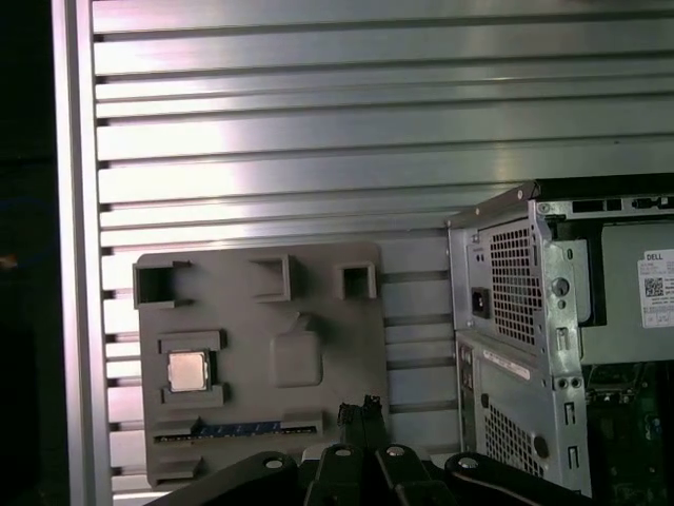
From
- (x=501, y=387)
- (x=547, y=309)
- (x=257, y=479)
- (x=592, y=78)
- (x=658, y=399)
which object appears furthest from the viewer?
(x=592, y=78)

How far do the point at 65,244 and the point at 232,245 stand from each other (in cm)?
15.2

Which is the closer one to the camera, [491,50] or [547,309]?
[547,309]

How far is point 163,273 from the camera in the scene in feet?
1.217

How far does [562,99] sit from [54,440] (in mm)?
1467

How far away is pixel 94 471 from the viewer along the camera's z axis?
375 mm

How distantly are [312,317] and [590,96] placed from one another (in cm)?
33.7

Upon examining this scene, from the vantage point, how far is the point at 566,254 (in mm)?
214

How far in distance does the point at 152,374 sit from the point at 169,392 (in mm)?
24

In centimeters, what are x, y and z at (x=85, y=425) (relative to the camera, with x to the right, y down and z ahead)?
(-22.9, 15.2, 37.5)

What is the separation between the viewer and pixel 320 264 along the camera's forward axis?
1.235ft

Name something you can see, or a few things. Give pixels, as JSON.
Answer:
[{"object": "grey tray", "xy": [316, 316]}]

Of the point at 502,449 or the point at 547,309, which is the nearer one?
the point at 547,309

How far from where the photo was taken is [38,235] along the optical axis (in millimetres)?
1212

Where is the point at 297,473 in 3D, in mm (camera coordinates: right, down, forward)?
(-10, 56, 107)

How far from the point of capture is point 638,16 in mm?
397

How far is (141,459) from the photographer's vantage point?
14.67 inches

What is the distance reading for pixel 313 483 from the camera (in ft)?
0.300
